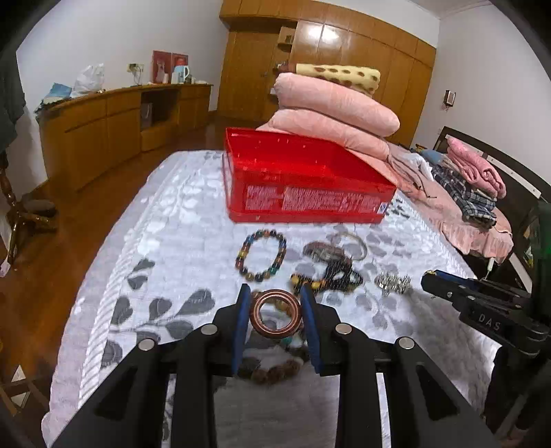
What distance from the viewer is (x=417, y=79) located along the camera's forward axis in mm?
2101

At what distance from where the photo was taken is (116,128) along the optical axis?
1063 millimetres

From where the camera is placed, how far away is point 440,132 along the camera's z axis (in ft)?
6.531

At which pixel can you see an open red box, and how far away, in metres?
[303, 179], 0.228 metres

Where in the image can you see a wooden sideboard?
(114, 120)

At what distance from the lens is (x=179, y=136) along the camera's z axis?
1.954m

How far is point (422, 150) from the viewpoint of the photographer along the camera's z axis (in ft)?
5.813

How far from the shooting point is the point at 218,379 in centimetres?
11.1

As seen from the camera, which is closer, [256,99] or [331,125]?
[331,125]

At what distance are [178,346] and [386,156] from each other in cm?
114.9

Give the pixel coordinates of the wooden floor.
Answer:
(69, 220)

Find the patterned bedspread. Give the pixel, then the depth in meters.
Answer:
[179, 220], 0.228 meters

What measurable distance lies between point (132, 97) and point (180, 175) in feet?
5.032

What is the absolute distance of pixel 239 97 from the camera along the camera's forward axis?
10.530ft

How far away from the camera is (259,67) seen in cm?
281.2

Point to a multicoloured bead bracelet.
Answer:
(262, 255)

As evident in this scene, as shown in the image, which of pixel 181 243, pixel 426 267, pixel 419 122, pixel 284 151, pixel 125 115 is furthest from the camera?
pixel 419 122

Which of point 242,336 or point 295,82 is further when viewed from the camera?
point 295,82

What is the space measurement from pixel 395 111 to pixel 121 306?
375.8 cm

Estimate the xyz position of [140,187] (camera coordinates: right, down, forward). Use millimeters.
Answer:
(-858, -298, 1125)

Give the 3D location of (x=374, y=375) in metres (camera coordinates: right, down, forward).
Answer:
(0.030, 0.043, 0.049)

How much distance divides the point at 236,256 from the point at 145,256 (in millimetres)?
92

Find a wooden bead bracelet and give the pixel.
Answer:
(276,374)
